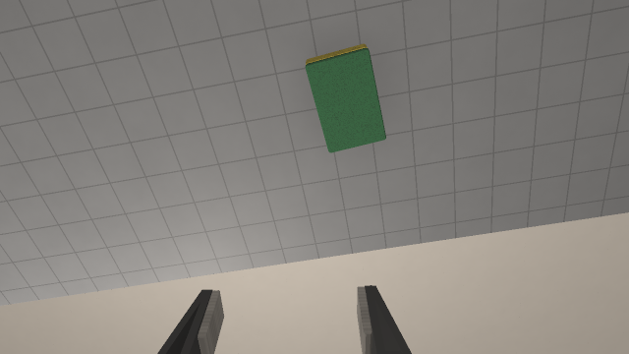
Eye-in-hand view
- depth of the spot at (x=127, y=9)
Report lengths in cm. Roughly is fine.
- The spot at (x=127, y=9) lies at roughly 37 centimetres from the camera.
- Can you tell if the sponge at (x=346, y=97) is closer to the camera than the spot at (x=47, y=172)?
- yep
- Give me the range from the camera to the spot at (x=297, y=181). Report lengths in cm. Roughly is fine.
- The camera is separated from the spot at (x=297, y=181) by 45 centimetres.
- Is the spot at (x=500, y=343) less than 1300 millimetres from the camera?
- nope
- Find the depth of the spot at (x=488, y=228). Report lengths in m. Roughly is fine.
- The distance from the camera to the spot at (x=488, y=228) is 0.49 metres.
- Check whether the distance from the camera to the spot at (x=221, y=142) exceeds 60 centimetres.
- nope
